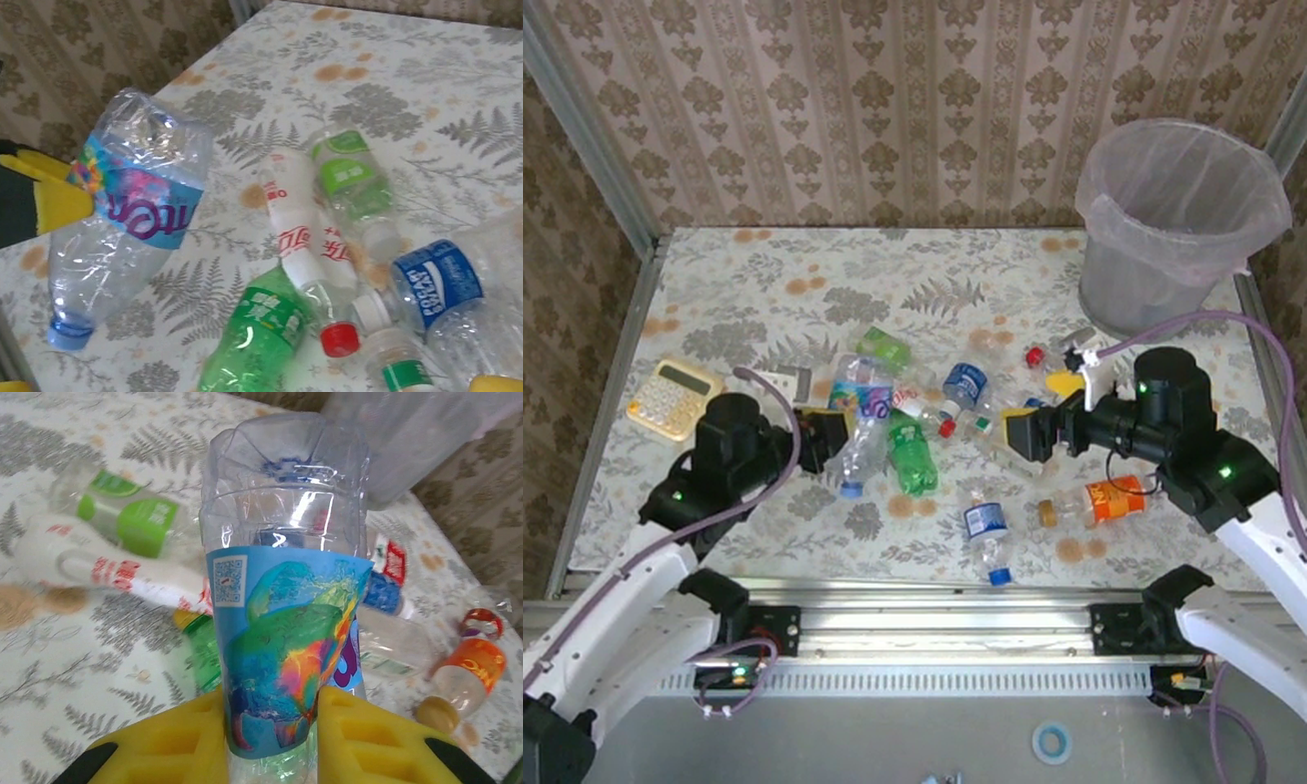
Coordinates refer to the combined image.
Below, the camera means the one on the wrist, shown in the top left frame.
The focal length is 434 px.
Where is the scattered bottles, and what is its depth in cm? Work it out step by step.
Location: (254, 352)
Endpoints: (226, 325), (291, 359)
Span in the image = sqrt((291 - 226)**2 + (359 - 325)**2) = 73 px
Actual span ~ 6.0 cm
Depth = focal length * actual span / span in the image = 434 * 6.0 / 73 = 35.7 cm
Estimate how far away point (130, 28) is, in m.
0.760
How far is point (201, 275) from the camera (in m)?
0.477
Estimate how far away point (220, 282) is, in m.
0.462
